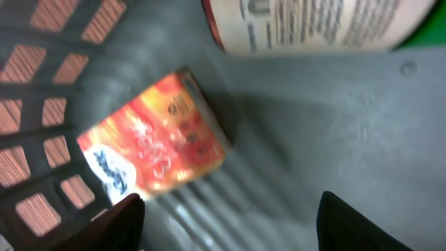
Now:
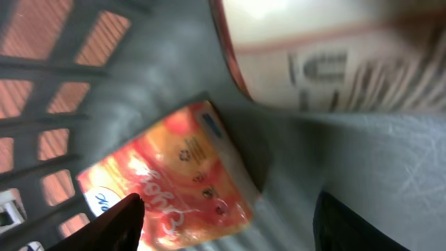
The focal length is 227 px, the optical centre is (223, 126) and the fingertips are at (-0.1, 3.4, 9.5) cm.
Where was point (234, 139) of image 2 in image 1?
[210, 104]
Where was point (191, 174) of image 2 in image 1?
[177, 124]
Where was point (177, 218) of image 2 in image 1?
[165, 163]
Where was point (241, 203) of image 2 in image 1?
[216, 144]
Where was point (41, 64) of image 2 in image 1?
[55, 36]
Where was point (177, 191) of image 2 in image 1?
[166, 140]
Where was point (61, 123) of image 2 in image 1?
[62, 93]
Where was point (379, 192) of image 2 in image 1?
[316, 135]
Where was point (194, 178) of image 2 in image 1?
[180, 127]
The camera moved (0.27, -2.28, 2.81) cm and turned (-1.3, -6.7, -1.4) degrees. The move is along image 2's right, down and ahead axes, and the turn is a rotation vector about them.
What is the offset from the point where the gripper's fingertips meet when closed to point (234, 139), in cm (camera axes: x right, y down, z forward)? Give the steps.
In image 1: (210, 104)
Lens distortion: small
Without the rotation = (210, 104) rotated by (1.3, 6.7, 1.4) degrees = (237, 99)
Disparity in y = 99 − 139 = -40 px
Pixels from centre = 99 − 126 = -27 px
Depth = (focal length × move down − pixels from centre × move ahead) ÷ disparity = (227 × (-2.28) − (-27) × 2.81) ÷ (-40) = (-517.56 − (-75.87)) ÷ (-40) = -441.69 ÷ (-40) = 11.0 cm
Right of the camera = (x − centre x) × depth ÷ focal length = (234 − 223) × 11.0 ÷ 227 = 0.5 cm
Down from the camera = (y − centre y) × depth ÷ focal length = (139 − 126) × 11.0 ÷ 227 = 0.6 cm
From the fingertips = (right, down, depth) − fingertips = (0.5, 0.6, 11.0) − (-0.1, 3.4, 9.5) = (0.6, -2.8, 1.5) cm
Between the fingers? no
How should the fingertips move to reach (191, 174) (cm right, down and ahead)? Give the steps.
In image 1: (177, 124)
Lens distortion: small
Without the rotation = (177, 124) rotated by (1.3, 6.7, 1.4) degrees = (204, 118)
Disparity in y = 118 − 174 = -56 px
Pixels from centre = 118 − 126 = -8 px
Depth = (focal length × move down − pixels from centre × move ahead) ÷ disparity = (227 × (-2.28) − (-8) × 2.81) ÷ (-56) = (-517.56 − (-22.48)) ÷ (-56) = -495.08 ÷ (-56) = 8.8 cm
Right of the camera = (x − centre x) × depth ÷ focal length = (191 − 223) × 8.8 ÷ 227 = -1.2 cm
Down from the camera = (y − centre y) × depth ÷ focal length = (174 − 126) × 8.8 ÷ 227 = 1.9 cm
From the fingertips = (right, down, depth) − fingertips = (-1.2, 1.9, 8.8) − (-0.1, 3.4, 9.5) = (-1.1, -1.5, -0.7) cm
Between the fingers? maybe
